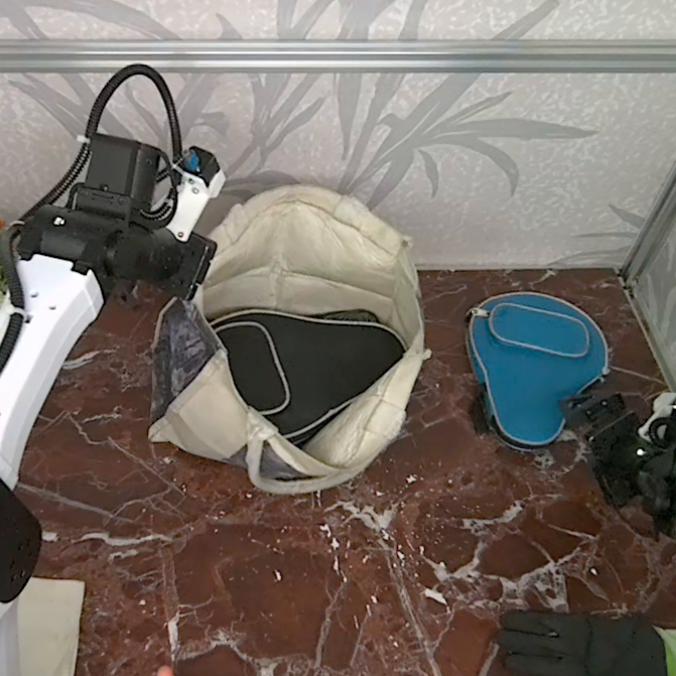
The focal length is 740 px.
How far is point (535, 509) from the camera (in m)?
0.96
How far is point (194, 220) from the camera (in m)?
0.76
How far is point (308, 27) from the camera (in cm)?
95.9
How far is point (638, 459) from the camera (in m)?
0.82
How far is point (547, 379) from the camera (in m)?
1.07
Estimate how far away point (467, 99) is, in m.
1.04
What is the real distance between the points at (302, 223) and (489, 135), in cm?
34.8
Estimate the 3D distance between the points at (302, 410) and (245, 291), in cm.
21.8
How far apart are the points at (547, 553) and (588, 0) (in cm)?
69.6
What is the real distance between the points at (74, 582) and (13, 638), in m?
0.28
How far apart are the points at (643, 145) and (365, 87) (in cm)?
43.3
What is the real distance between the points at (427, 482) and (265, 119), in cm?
55.5
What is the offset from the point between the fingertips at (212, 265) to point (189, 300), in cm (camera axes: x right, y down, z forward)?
-1.7, 4.6, -10.1
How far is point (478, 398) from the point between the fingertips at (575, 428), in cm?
14.4
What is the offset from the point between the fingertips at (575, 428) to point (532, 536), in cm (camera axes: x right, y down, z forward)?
-6.5, 13.4, -2.4
